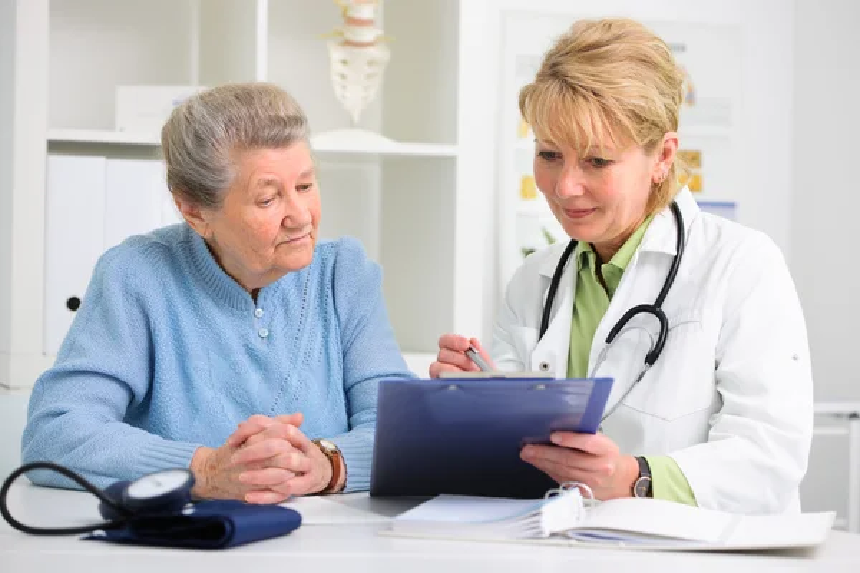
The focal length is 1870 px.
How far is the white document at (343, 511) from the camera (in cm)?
163.8
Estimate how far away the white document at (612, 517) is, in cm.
153.1
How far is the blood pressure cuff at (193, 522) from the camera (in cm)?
149.0
